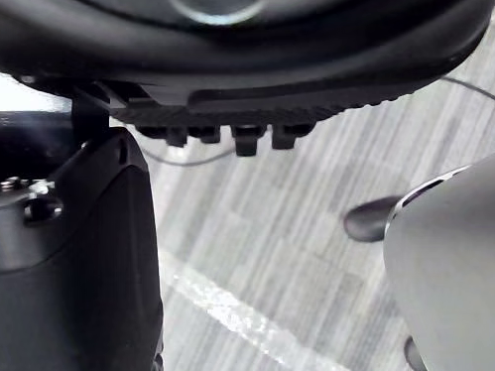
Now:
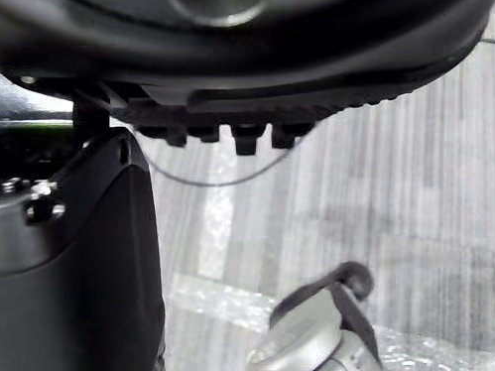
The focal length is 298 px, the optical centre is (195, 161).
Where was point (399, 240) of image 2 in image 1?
[282, 247]
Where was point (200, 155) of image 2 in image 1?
hidden
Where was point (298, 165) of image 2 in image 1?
[224, 163]
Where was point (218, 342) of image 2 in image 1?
hidden
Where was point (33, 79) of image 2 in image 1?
on the gripper
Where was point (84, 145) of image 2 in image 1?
on the gripper
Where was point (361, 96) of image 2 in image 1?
on the gripper
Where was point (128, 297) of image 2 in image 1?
on the gripper
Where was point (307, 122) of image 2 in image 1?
on the gripper
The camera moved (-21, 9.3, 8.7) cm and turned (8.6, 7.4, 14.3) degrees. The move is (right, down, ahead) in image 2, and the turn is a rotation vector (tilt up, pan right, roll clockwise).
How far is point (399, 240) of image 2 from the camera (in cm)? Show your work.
Match in image 1: (282, 247)
Lens distortion: small
Without the rotation = (282, 247) rotated by (-8.6, -7.4, -14.3) degrees = (269, 273)
Disparity in x = 269 − 399 = -130 px
Pixels from centre = 269 − 195 = 74 px
Depth = (focal length × move right − pixels from centre × move ahead) ÷ disparity = (298 × (-21) − 74 × 8.7) ÷ (-130) = (-6258 − 643.8) ÷ (-130) = -6901.8 ÷ (-130) = 53.1 cm
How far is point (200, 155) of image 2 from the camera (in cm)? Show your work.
Match in image 1: hidden, so can't triangulate
Depth by eye ≈ 63.7 cm
